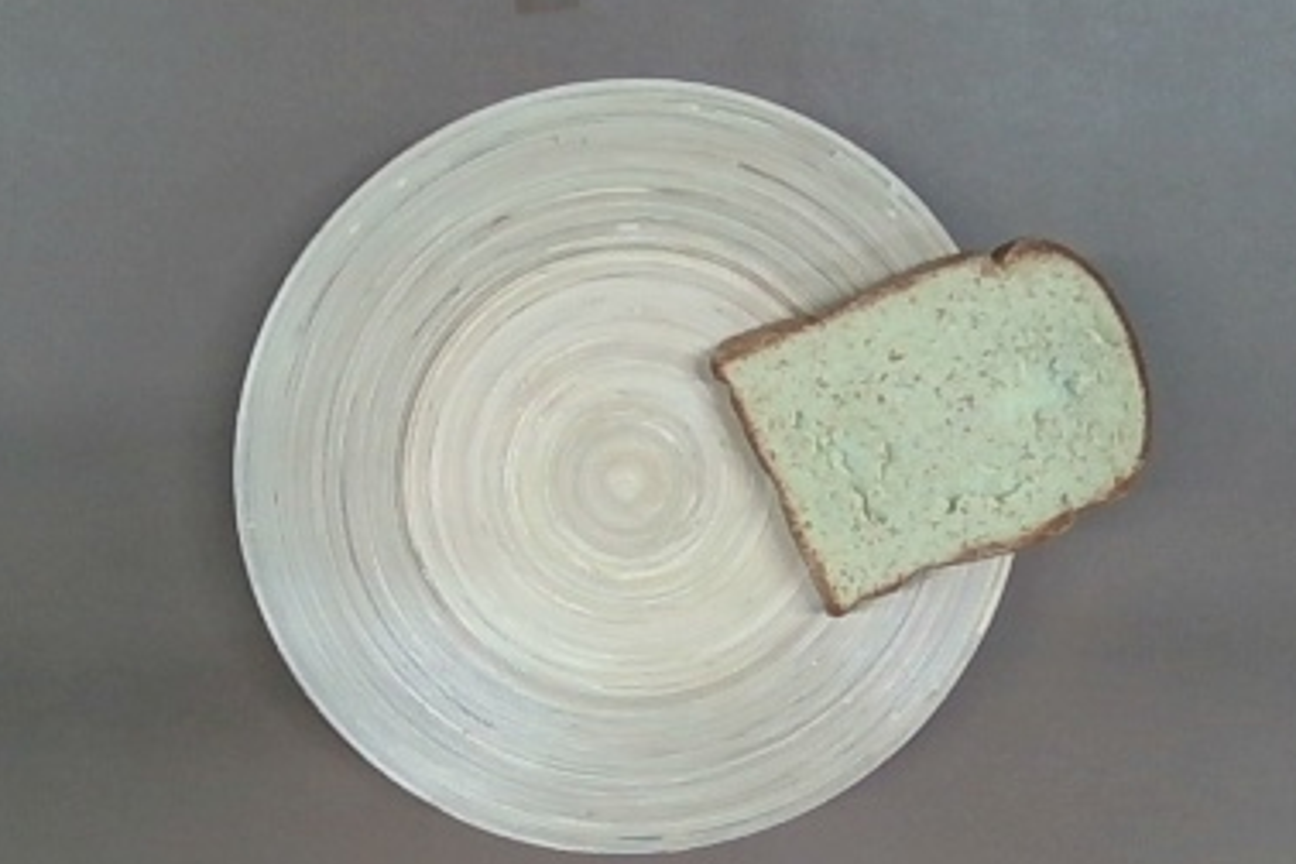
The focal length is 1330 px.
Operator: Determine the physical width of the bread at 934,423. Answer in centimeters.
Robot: ~13.9 cm.
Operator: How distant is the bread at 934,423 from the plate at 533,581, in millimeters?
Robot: ~172 mm.
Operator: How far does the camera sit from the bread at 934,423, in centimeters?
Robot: ~49.3 cm.
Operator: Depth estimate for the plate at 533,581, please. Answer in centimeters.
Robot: ~54.6 cm.
